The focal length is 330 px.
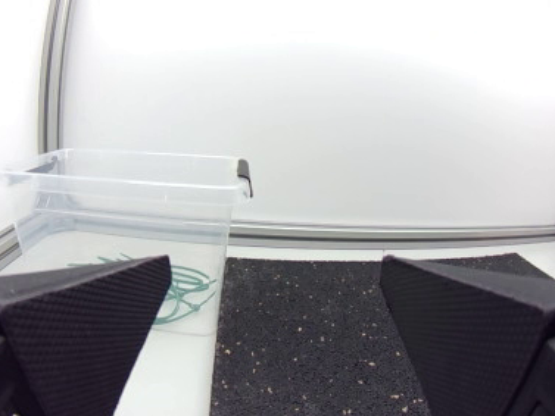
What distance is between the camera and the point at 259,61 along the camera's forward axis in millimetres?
565

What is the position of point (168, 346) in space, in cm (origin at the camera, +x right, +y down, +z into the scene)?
(-11.4, 14.9, 32.0)

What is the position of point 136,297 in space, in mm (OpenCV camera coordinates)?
(-39, 26, 85)

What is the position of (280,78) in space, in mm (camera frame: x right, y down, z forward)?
(6, -236, 578)

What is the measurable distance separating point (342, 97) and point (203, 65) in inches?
10.48

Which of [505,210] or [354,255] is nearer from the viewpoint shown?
[354,255]

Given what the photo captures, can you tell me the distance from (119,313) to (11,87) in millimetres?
560

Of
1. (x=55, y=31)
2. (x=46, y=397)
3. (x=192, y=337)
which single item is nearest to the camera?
(x=46, y=397)

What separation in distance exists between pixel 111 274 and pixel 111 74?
1.995ft

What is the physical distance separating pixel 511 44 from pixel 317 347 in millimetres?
787

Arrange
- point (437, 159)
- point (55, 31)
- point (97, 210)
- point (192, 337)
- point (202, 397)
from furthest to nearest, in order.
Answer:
point (437, 159) > point (55, 31) > point (192, 337) > point (97, 210) > point (202, 397)

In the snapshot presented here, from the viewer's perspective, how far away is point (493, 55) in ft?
1.94

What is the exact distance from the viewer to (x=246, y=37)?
549 mm

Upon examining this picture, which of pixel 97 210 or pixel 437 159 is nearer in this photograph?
pixel 97 210

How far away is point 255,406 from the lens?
0.805 ft

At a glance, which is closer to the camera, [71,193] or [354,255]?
[71,193]

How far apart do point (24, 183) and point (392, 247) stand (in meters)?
0.62

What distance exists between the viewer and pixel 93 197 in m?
0.27

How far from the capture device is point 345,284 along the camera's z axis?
46.8 centimetres

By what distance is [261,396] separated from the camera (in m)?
0.26

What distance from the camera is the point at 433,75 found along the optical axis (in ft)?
1.96

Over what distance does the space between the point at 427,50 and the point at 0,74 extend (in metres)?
0.79

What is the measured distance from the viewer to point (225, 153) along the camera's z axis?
23.90 inches
